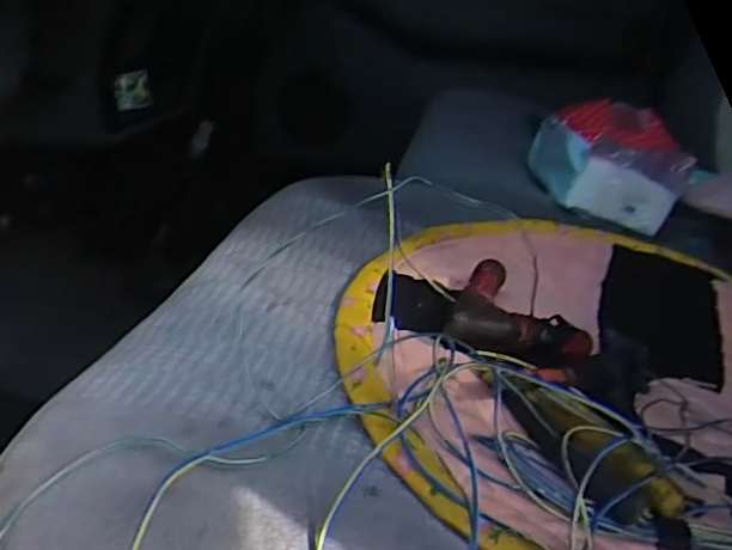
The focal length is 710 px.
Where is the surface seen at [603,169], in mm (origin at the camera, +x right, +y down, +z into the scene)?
(235, -105, 701)

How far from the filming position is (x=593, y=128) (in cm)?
74.0

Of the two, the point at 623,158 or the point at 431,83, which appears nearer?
the point at 623,158

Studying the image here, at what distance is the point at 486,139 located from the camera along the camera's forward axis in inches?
40.27

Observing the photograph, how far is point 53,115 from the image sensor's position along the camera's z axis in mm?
720

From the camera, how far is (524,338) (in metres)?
0.421

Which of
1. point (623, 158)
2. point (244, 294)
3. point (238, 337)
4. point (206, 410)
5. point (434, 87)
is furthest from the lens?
point (434, 87)

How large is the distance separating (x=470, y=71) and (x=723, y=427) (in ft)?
3.333

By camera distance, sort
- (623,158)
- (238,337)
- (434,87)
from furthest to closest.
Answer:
(434,87) → (623,158) → (238,337)

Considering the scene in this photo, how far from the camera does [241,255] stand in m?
0.486

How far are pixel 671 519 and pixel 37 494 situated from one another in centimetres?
28.2

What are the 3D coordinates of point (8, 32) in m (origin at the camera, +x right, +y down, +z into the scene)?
(-0.262, -0.177, 0.519)

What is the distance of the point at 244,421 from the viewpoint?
319 mm

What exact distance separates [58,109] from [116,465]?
55.0cm

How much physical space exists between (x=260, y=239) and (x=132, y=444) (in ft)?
0.827

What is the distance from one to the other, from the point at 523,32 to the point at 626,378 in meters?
0.987

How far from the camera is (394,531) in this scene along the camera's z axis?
27.5cm

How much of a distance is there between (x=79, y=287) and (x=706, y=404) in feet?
2.345

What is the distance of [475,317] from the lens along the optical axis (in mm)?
398

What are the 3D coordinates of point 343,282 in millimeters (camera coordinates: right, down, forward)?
(-15, 5, 479)

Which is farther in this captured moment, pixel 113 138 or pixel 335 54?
pixel 335 54

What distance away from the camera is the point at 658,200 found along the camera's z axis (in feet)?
2.366

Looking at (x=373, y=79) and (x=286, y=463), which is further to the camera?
(x=373, y=79)
